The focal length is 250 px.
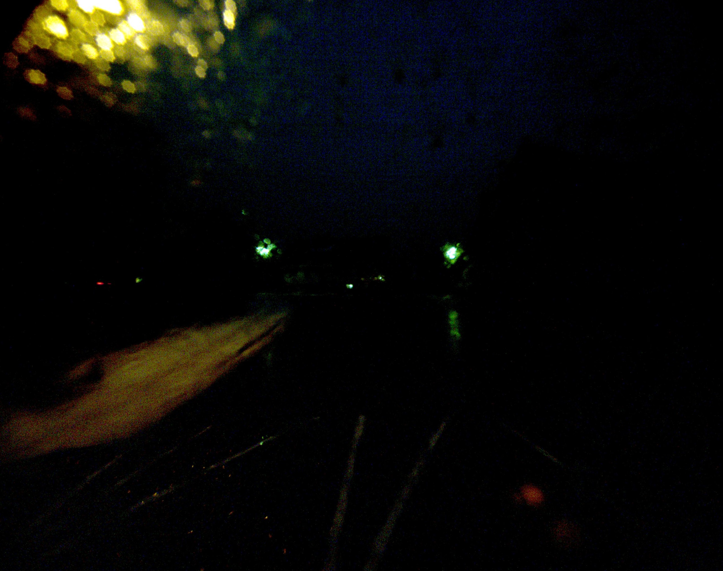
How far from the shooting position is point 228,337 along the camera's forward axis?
7328mm

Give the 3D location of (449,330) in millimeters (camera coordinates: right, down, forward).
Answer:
(2812, 1379, 8250)

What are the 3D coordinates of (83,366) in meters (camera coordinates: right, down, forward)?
(-5.51, 1.55, 5.02)

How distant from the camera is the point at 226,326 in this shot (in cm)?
931

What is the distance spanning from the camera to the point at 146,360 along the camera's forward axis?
5.25 meters

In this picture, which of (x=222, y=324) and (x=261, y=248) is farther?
(x=261, y=248)

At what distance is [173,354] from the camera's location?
18.7ft

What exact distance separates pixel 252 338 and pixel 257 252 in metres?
38.5

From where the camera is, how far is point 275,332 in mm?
8923

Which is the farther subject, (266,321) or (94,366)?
(266,321)

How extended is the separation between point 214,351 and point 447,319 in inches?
337

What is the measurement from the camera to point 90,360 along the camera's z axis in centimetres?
506

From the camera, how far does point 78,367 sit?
4799 mm

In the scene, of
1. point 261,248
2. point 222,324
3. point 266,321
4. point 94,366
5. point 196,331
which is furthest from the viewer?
point 261,248

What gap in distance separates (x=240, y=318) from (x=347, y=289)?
2809 centimetres

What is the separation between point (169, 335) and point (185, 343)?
107cm

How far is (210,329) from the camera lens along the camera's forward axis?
834cm

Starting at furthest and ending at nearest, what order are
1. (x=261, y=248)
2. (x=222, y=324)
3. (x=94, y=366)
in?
1. (x=261, y=248)
2. (x=222, y=324)
3. (x=94, y=366)

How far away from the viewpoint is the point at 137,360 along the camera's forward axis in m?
5.25

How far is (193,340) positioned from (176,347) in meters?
0.71

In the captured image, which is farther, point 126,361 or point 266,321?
point 266,321

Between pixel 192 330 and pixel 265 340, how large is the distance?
2.63 m

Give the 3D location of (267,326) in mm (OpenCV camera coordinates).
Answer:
(-3602, 1424, 9580)
